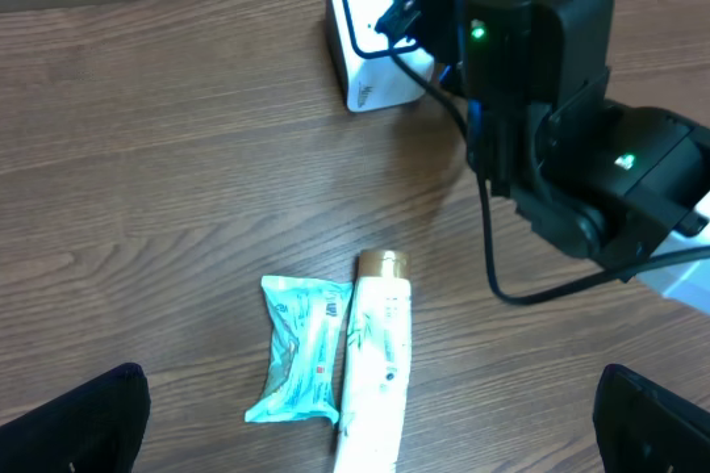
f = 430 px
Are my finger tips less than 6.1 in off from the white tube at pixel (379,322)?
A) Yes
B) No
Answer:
B
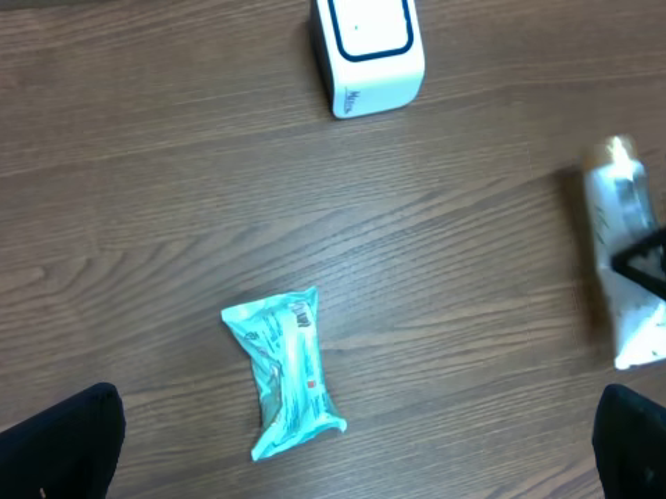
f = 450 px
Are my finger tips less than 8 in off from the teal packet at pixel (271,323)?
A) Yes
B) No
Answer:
B
